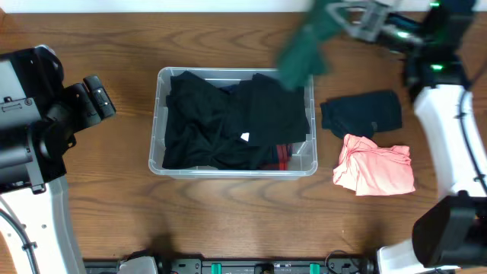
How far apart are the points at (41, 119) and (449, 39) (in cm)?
55.6
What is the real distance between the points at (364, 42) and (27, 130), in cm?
49.8
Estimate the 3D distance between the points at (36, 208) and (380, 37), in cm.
55.4
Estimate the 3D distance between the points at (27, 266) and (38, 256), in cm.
1.4
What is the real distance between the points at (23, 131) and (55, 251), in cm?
12.4
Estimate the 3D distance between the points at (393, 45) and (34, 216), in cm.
57.0
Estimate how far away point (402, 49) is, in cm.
58.4
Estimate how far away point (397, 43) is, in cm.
58.0
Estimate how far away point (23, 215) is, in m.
0.340
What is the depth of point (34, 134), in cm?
34.0
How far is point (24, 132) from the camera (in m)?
0.340
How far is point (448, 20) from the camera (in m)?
0.486
